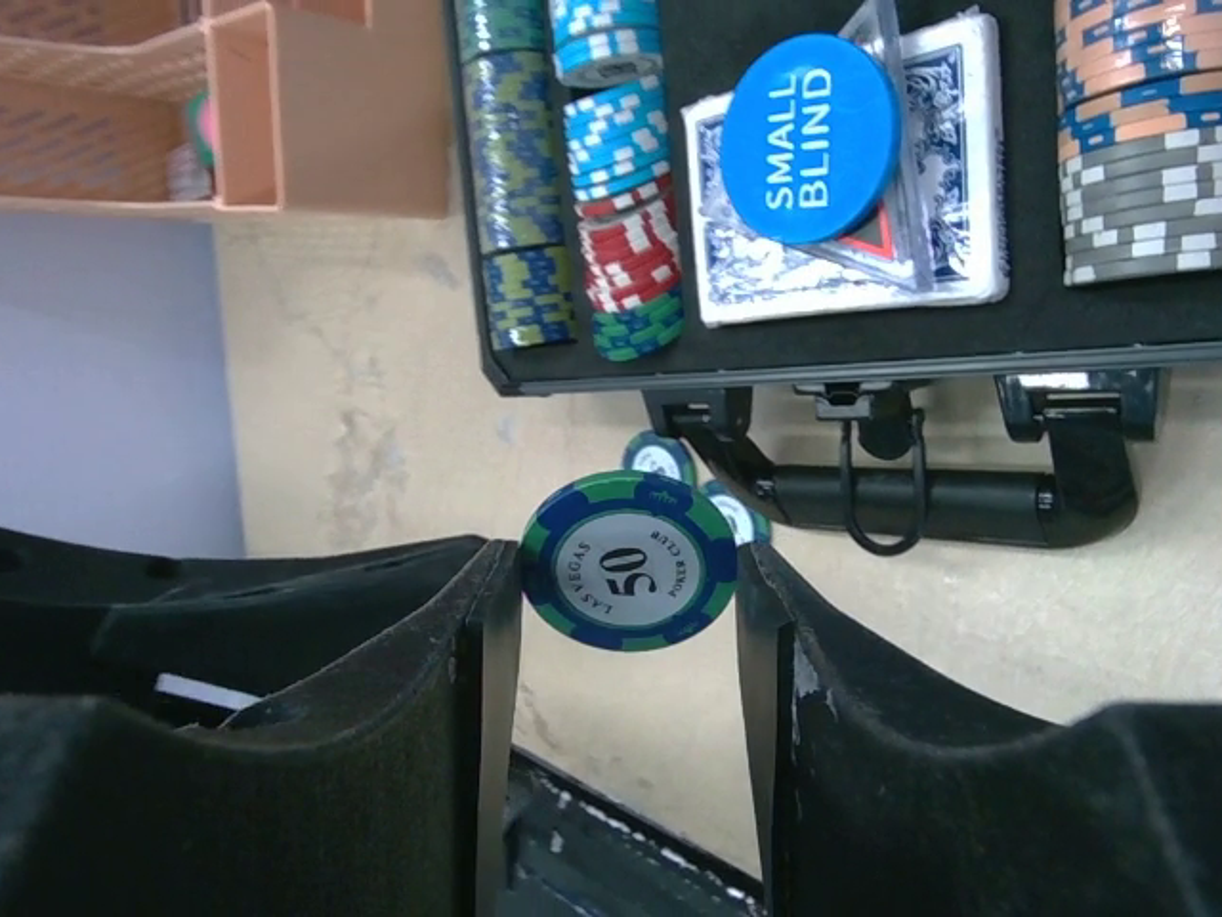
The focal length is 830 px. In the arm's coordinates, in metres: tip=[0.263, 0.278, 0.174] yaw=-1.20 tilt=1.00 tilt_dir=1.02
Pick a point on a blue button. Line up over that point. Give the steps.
Blue button: at (812, 115)
Going straight down, the gripper lands at: (630, 556)
Offset right in the image ≈ -0.016 m, ignoring height (the point only appears right of the landing spot because of the viewpoint)
Offset up in the image ≈ 0.092 m
Image right, in the arm's axes = (cos(yaw), sin(yaw)) = (cos(-1.20), sin(-1.20)) = (0.362, -0.932)
Image up, in the arm's axes = (-sin(yaw), cos(yaw)) = (0.932, 0.362)
Move = offset right × image right + offset up × image up = -0.016 × (0.362, -0.932) + 0.092 × (0.932, 0.362) = (0.080, 0.048) m
Goal = tip + move = (0.263, 0.278) + (0.080, 0.048) = (0.343, 0.326) m
Distance to move = √(0.080² + 0.048²) = 0.093 m
Lined up to begin with (within 0.02 m)? 0.093 ≥ 0.02, so no
